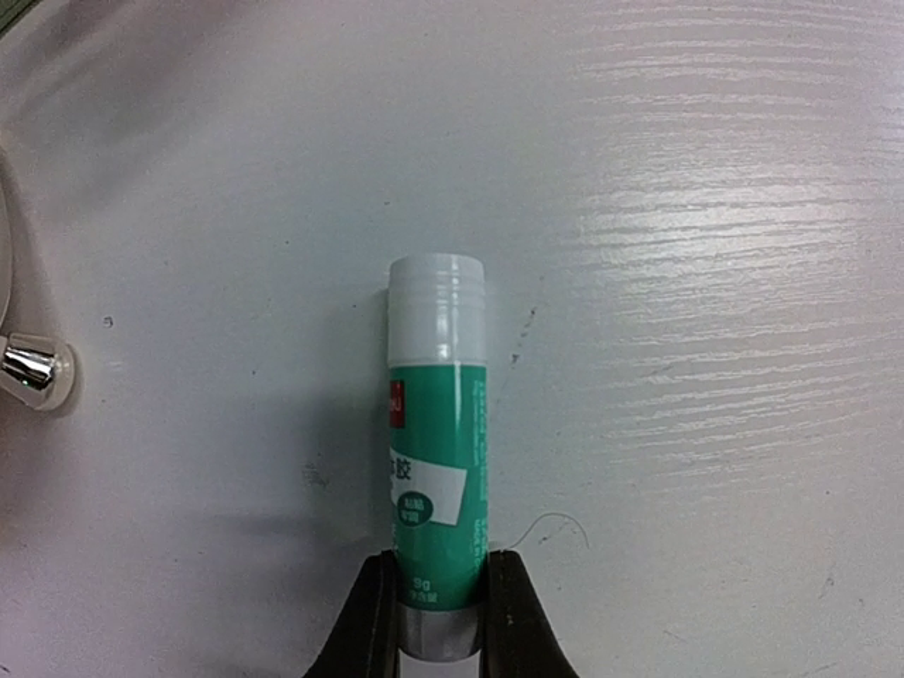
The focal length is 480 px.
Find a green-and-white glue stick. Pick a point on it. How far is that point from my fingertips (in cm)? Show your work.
Where the fingertips would meet: pixel (436, 579), depth ≈ 9.3 cm
Green-and-white glue stick: pixel (438, 317), depth ≈ 9.0 cm
Forward = object depth − fingertip depth = 9.0 − 9.3 = -0.3 cm
Right of the fingertips ≈ 0.0 cm
Down from the fingertips ≈ -5.5 cm
Straight-line distance = √(forward² + right² + down²) = √((-0.3)² + 0.0² + (-5.5)²) = 5.5 cm
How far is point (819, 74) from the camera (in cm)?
9.0
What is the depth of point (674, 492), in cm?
9.7
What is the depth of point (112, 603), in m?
0.131
